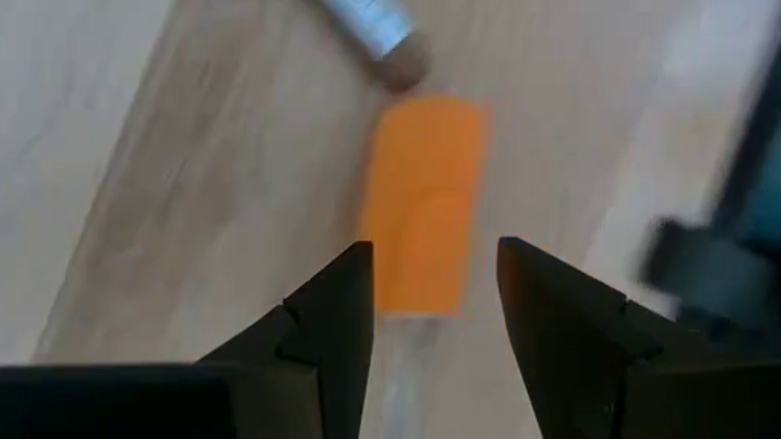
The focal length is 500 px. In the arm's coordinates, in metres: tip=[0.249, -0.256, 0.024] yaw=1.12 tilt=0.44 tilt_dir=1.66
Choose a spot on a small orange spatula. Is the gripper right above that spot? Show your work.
Small orange spatula: at (420, 201)
Spot straight below the gripper: (399, 236)
Offset right in the image ≈ 0.006 m
Offset up in the image ≈ 0.008 m
Image right, in the arm's axes = (cos(yaw), sin(yaw)) = (cos(1.12), sin(1.12)) = (0.436, 0.900)
Image up, in the arm's axes = (-sin(yaw), cos(yaw)) = (-0.900, 0.436)
Move = offset right * image right + offset up * image up = 0.006 * (0.436, 0.900) + 0.008 * (-0.900, 0.436) = (-0.005, 0.009) m
New position = tip + move = (0.249, -0.256) + (-0.005, 0.009) = (0.244, -0.247) m
Length of the move = sqrt((-0.005)^2 + 0.009^2) = 0.010 m
Lined up (within 0.02 m)? 0.010 < 0.02, so yes
